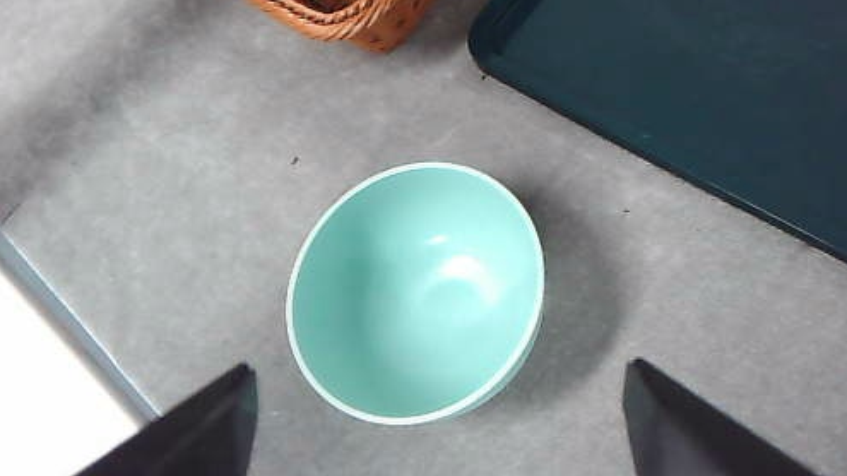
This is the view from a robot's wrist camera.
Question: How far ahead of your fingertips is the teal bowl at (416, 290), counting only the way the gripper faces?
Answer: About 24.2 centimetres, forward only.

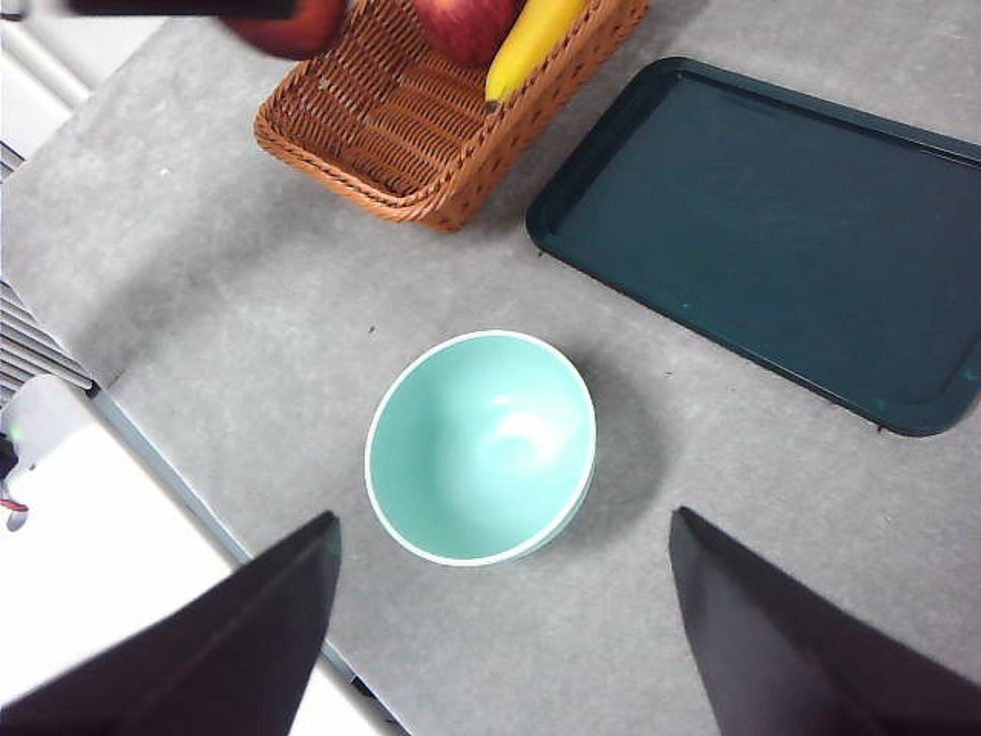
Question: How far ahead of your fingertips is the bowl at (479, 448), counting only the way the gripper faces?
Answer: About 24.1 centimetres, forward only.

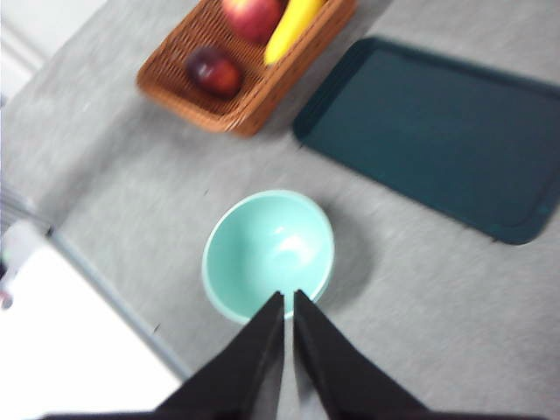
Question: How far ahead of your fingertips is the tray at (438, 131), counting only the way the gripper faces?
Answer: About 28.8 centimetres, forward only.

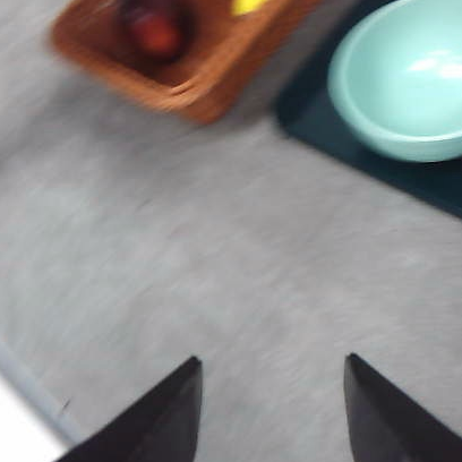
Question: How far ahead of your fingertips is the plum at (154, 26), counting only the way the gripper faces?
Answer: About 36.1 centimetres, forward only.

